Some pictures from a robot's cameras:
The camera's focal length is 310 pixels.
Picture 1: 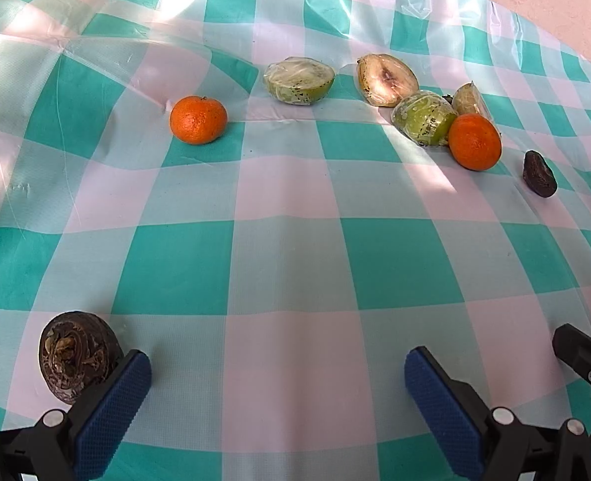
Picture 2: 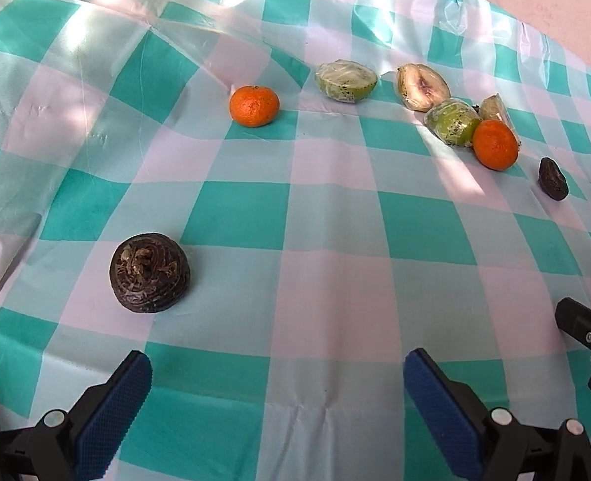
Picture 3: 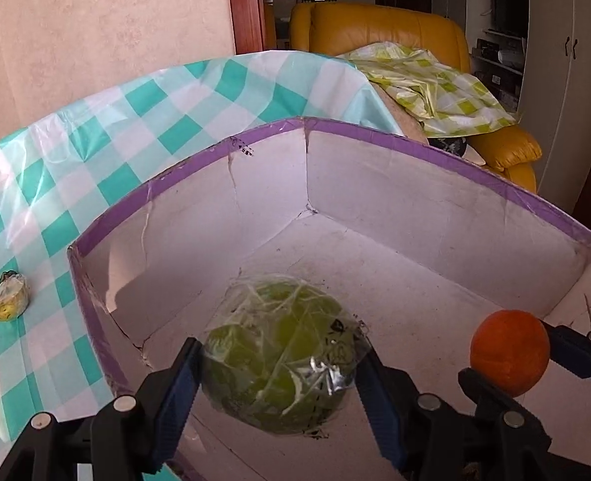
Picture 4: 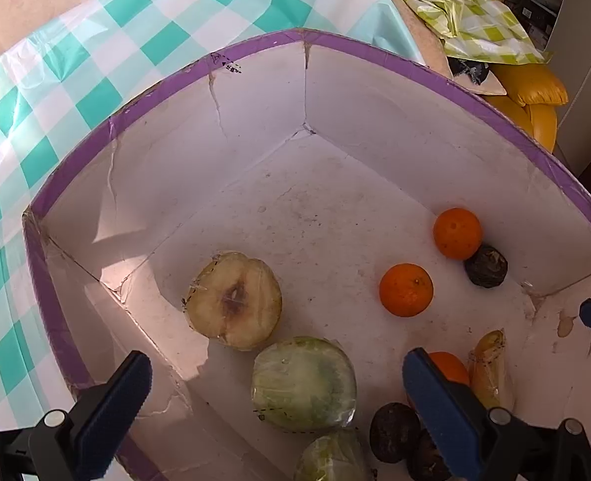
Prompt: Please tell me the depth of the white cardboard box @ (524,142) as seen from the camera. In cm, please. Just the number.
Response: 15.3

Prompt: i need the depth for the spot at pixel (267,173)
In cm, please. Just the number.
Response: 26.9

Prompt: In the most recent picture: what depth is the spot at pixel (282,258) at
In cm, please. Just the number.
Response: 23.2

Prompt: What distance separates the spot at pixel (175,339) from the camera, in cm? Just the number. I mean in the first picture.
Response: 11.5

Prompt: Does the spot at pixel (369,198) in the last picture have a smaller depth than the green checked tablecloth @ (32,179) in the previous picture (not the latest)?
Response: Yes

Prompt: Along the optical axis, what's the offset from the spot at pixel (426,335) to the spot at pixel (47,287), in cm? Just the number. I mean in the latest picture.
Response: -10.1

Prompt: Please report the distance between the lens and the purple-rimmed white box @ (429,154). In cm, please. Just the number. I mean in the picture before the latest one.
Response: 23.3

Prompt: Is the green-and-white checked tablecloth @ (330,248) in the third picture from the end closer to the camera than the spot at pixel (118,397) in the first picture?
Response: No

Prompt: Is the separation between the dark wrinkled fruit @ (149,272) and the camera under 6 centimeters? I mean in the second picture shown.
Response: No

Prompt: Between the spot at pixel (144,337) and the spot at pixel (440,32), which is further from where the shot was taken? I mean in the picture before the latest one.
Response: spot at pixel (440,32)

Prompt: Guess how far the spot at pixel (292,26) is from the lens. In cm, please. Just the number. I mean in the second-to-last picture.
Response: 114.2

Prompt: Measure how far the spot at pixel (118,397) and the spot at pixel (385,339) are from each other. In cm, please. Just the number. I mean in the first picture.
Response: 10.4

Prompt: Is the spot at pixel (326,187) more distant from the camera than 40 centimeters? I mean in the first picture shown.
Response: No

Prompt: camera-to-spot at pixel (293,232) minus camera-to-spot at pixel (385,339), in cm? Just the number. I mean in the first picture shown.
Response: 3.8

